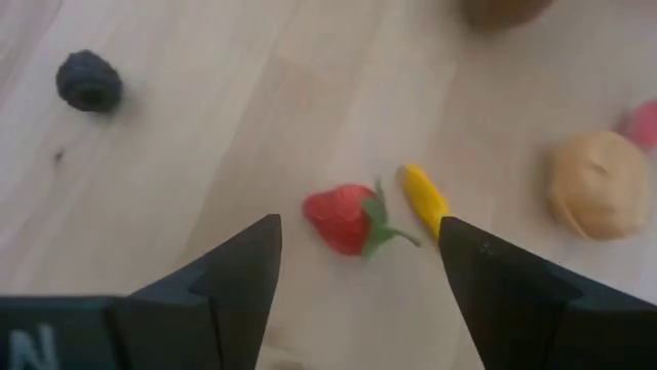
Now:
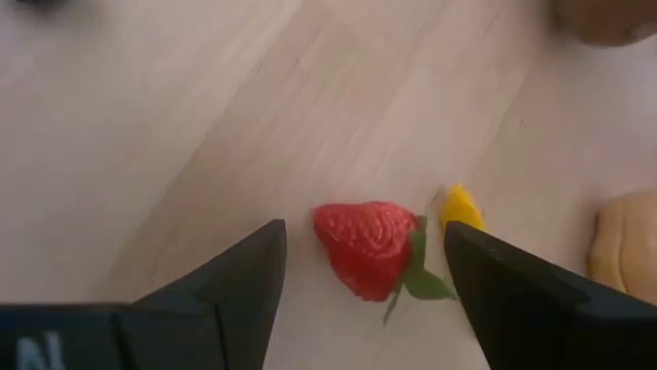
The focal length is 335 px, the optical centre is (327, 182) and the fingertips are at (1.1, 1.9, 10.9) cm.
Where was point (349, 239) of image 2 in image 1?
[329, 217]
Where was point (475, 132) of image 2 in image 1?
[421, 119]
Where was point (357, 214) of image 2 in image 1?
[332, 198]
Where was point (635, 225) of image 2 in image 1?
[572, 163]
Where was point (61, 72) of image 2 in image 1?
[125, 147]
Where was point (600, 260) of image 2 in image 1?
[556, 201]
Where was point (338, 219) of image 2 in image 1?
[319, 204]
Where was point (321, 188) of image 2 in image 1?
[309, 180]
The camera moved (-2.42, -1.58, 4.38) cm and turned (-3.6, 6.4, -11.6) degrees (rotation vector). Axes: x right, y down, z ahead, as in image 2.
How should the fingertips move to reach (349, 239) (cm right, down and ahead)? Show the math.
Same point in image 1: (329, 217)
Lens distortion: small
Without the rotation = (329, 217) rotated by (3.6, -6.4, 11.6) degrees = (287, 192)
Disparity in x = 287 − 349 = -62 px
Pixels from centre = 287 − 327 = -40 px
Depth = (focal length × move right − pixels from centre × move ahead) ÷ disparity = (335 × (-2.42) − (-40) × 4.38) ÷ (-62) = (-810.7 − (-175.2)) ÷ (-62) = -635.5 ÷ (-62) = 10.2 cm
Right of the camera = (x − centre x) × depth ÷ focal length = (349 − 327) × 10.2 ÷ 335 = 0.7 cm
Down from the camera = (y − centre y) × depth ÷ focal length = (239 − 182) × 10.2 ÷ 335 = 1.7 cm
Offset = (right, down, depth) − fingertips = (0.7, 1.7, 10.2) − (1.1, 1.9, 10.9) = (-0.4, -0.2, -0.7) cm
Would the fingertips close on that exact spot? yes
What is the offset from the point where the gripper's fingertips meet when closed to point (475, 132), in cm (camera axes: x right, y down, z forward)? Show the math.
Same point in image 1: (421, 119)
Lens distortion: small
Without the rotation = (421, 119) rotated by (3.6, -6.4, 11.6) degrees = (395, 115)
Disparity in x = 395 − 475 = -80 px
Pixels from centre = 395 − 327 = 68 px
Depth = (focal length × move right − pixels from centre × move ahead) ÷ disparity = (335 × (-2.42) − 68 × 4.38) ÷ (-80) = (-810.7 − 297.84) ÷ (-80) = -1108.54 ÷ (-80) = 13.9 cm
Right of the camera = (x − centre x) × depth ÷ focal length = (475 − 327) × 13.9 ÷ 335 = 6.1 cm
Down from the camera = (y − centre y) × depth ÷ focal length = (132 − 182) × 13.9 ÷ 335 = -2.1 cm
Offset = (right, down, depth) − fingertips = (6.1, -2.1, 13.9) − (1.1, 1.9, 10.9) = (5.0, -4.0, 3.0) cm
Would the fingertips close on that exact spot? no
